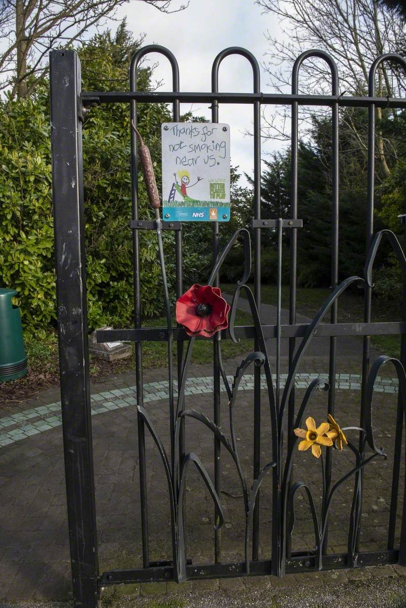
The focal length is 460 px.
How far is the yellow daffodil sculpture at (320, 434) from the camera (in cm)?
194.4
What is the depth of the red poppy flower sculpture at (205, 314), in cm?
182.9
